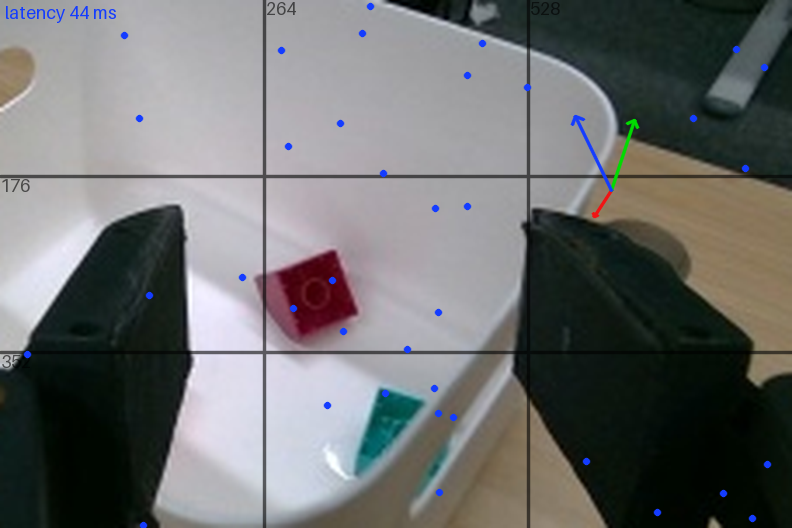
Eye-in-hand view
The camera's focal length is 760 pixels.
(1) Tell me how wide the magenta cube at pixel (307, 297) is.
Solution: 4.0cm
